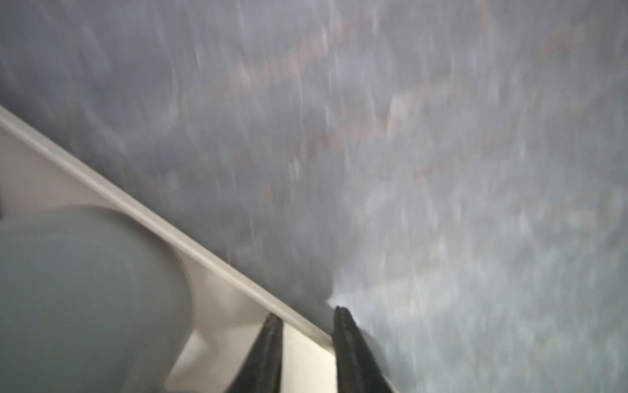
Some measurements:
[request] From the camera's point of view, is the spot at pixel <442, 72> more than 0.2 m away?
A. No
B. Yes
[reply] A
